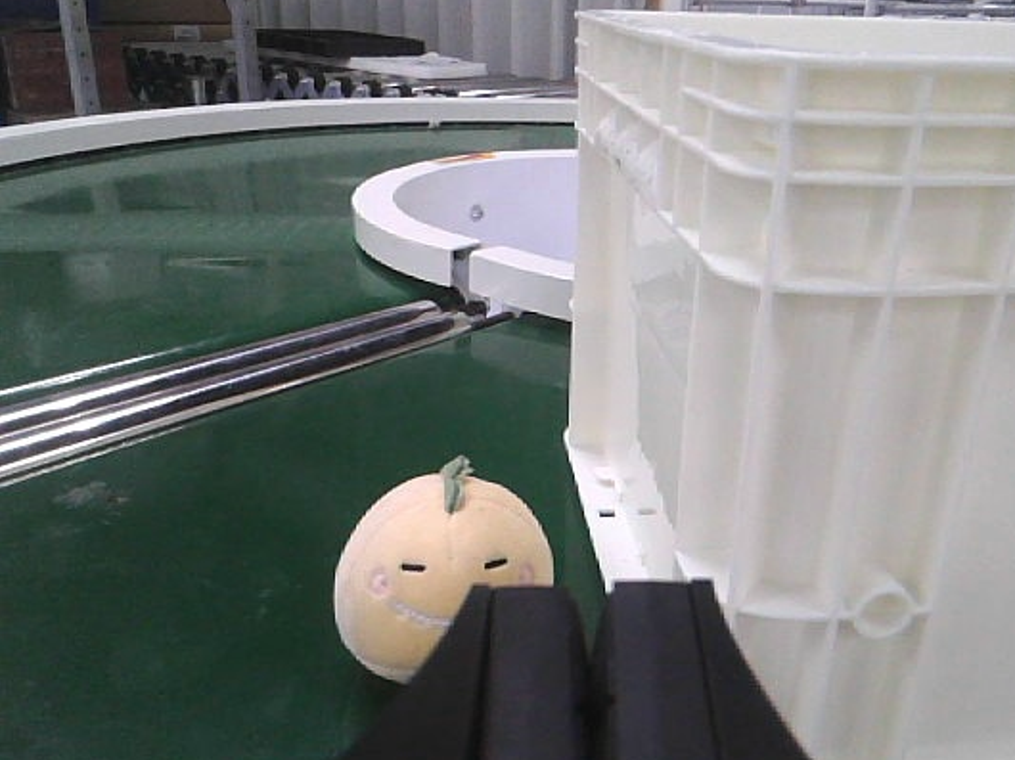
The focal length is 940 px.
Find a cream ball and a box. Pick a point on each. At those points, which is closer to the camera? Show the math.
Cream ball: at (443, 575), depth ≈ 32.3 cm
Box: at (918, 374), depth ≈ 23.5 cm
Depths: 23.5 < 32.3
Closer to the camera: box
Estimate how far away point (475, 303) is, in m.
0.750
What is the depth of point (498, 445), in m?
0.530
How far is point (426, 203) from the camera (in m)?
1.048
